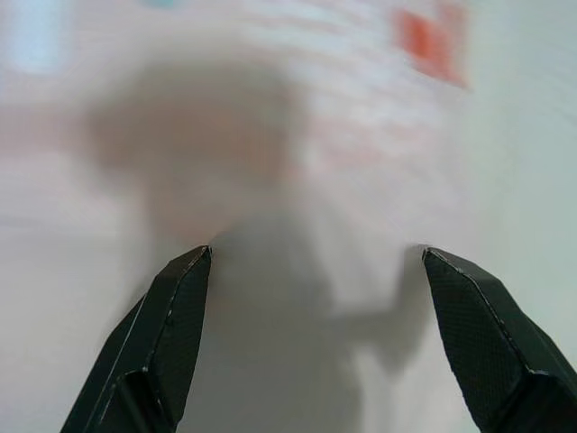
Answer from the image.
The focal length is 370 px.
[request] Which of the two, pixel (414, 304) or pixel (182, 268), is further from the camera?
[reply] Pixel (414, 304)
[request] Is pixel (343, 249) located more distant from the camera compared to pixel (182, 412)? Reply YES or NO.
[reply] YES
[request] How far is pixel (260, 182) from me, looking through this camera?
[reply] About 10.9 centimeters
[request] What's the camera's distance to pixel (358, 334)?
[reply] About 11.8 centimeters
[request] what depth is pixel (326, 209) at
[reply] About 11.5 centimeters
[request] Can you estimate how far pixel (358, 334) is from pixel (182, 412)?
[reply] About 6.1 centimeters
[request] how far away is pixel (326, 209) from pixel (182, 268)
[reply] About 4.9 centimeters
